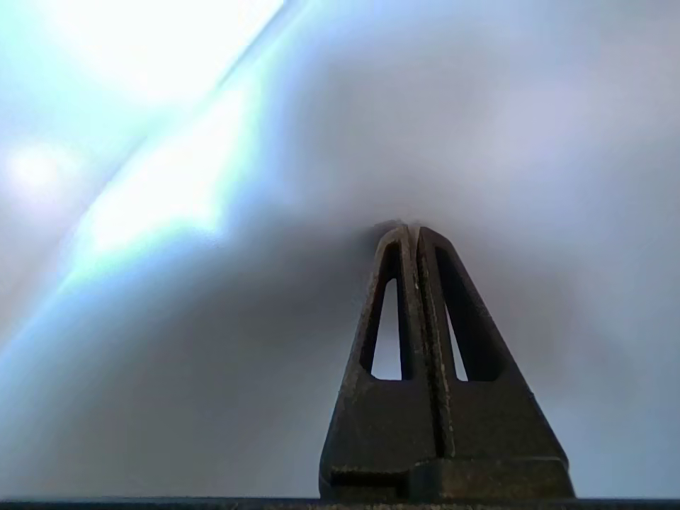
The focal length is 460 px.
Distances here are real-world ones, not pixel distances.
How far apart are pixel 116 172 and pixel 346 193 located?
11.2cm

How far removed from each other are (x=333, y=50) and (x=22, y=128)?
14.6 centimetres

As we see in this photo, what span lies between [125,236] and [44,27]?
0.322 ft

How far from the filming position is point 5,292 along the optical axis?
26.7cm

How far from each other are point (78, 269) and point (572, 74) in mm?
266

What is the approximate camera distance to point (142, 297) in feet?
0.868

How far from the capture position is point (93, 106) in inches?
8.39

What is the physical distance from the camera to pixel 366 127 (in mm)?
214

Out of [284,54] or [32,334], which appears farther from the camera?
[32,334]

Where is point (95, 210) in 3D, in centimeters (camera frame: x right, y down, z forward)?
(-12.3, -2.2, 24.1)

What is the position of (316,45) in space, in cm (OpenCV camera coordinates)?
(-1.0, -9.1, 20.0)

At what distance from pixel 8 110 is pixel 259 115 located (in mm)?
111

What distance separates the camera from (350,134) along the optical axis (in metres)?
0.216

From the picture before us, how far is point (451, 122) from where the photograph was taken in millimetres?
207

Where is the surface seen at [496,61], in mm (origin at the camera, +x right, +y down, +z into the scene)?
(69, -85, 196)

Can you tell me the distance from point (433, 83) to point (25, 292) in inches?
9.66

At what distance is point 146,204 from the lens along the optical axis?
23.8cm

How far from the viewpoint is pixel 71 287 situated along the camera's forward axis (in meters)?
0.265

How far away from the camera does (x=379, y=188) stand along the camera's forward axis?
8.91 inches
